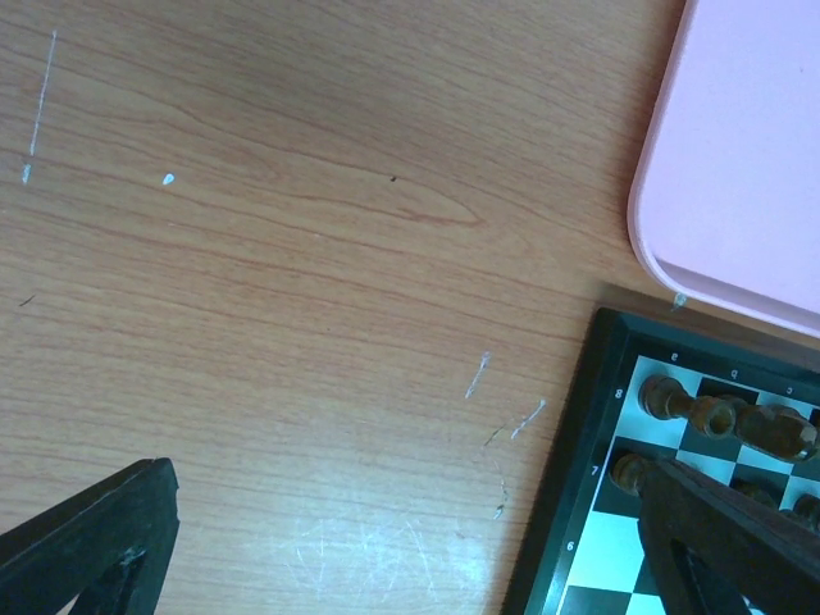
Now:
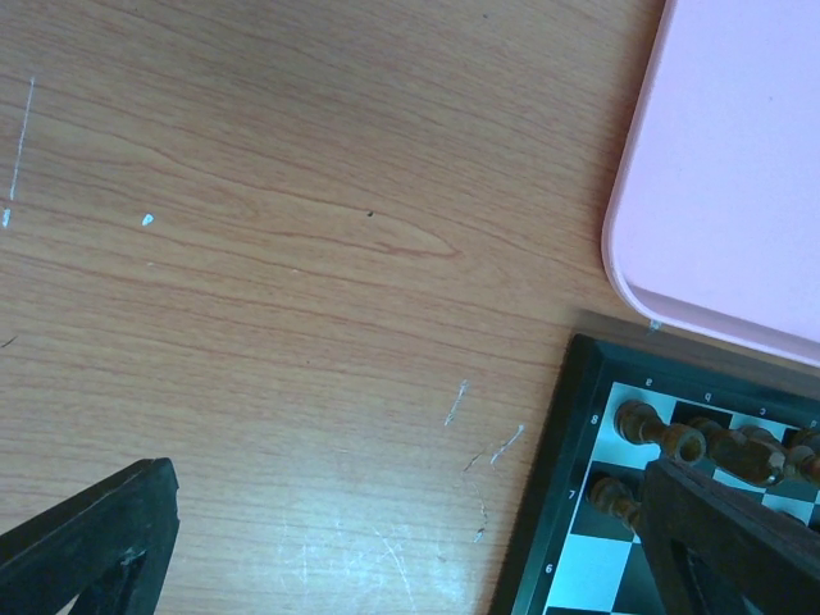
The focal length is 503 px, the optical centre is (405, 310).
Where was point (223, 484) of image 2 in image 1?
[240, 453]
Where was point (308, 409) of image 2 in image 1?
[327, 377]
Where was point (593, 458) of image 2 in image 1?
[617, 433]
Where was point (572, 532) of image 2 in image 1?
[594, 509]
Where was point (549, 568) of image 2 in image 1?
[570, 545]
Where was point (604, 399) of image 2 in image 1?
[628, 373]
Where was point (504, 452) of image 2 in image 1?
[525, 428]
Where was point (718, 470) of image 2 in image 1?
[744, 447]
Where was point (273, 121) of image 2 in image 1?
[296, 81]
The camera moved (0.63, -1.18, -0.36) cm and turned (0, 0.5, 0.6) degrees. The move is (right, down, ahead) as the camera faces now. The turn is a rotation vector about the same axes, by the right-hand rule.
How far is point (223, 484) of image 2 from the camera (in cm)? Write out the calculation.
In image 1: (240, 453)
Lens distortion: small
Without the rotation = (240, 453) rotated by (0, -0.5, -0.6) degrees = (237, 455)
Parallax in y = 455 − 484 = -29 px
Pixels from centre = 455 − 310 = 145 px
Depth = (focal length × move down − pixels from centre × move ahead) / parallax = (503 × (-1.18) − 145 × (-0.36)) / (-29) = (-593.54 − (-52.2)) / (-29) = -541.34 / (-29) = 18.7 cm
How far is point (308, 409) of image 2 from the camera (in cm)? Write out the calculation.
In image 1: (327, 377)
Lens distortion: small
Without the rotation = (327, 377) rotated by (0, -0.5, -0.6) degrees = (323, 378)
Parallax in y = 378 − 409 = -31 px
Pixels from centre = 378 − 310 = 68 px
Depth = (focal length × move down − pixels from centre × move ahead) / parallax = (503 × (-1.18) − 68 × (-0.36)) / (-31) = (-593.54 − (-24.48)) / (-31) = -569.06 / (-31) = 18.4 cm
